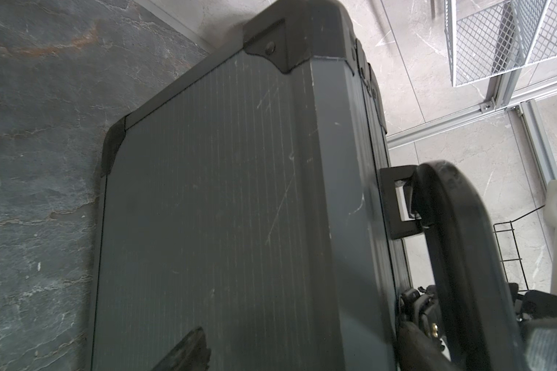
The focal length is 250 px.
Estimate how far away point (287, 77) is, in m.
0.116
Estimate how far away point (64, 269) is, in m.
0.182
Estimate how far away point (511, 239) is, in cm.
65.5
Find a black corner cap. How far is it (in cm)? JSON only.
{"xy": [303, 28], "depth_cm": 11.5}
